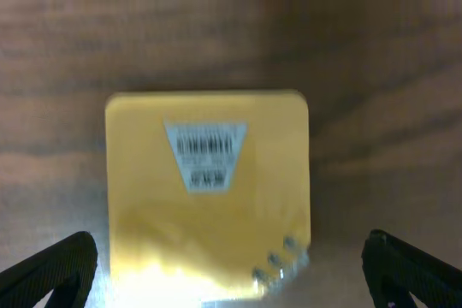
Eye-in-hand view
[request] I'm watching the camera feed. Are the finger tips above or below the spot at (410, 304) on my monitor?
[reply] above
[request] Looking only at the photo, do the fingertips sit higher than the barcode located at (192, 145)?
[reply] no
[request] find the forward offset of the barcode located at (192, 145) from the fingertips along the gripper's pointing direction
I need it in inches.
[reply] 1.0 inches
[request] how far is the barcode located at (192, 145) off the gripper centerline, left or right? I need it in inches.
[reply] 0.5 inches to the left
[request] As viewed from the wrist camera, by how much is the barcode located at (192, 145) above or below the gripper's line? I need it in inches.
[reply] 1.2 inches up
